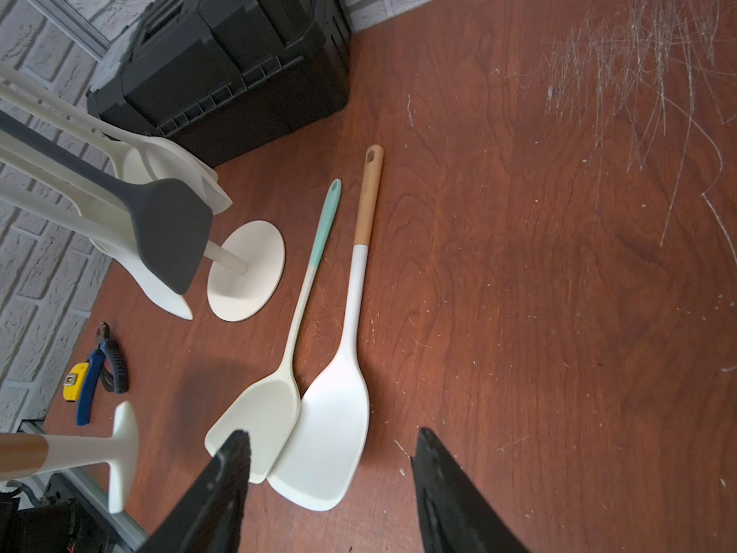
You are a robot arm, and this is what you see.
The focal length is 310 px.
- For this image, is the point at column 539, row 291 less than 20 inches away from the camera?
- yes
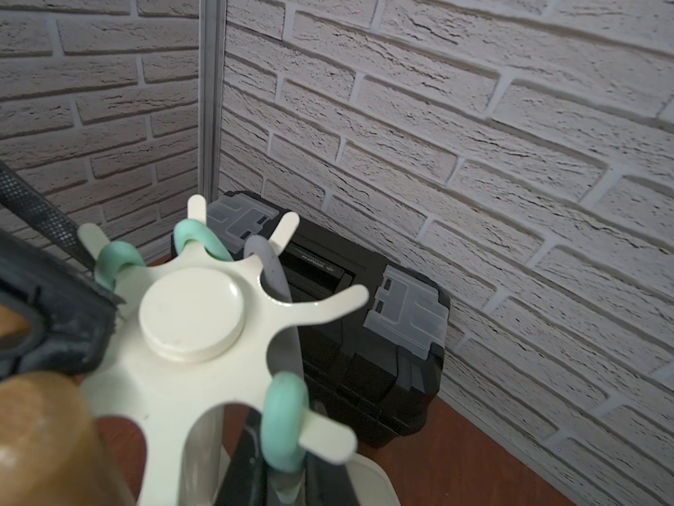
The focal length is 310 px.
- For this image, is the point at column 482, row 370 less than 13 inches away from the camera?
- no
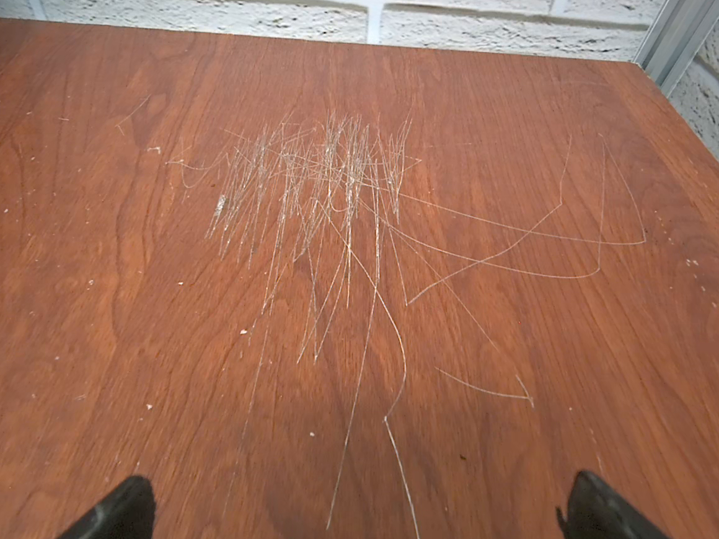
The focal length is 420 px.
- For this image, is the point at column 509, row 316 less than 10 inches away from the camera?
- yes
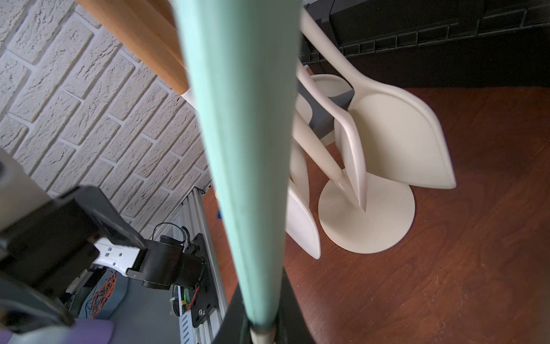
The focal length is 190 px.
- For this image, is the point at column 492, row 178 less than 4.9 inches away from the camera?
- no
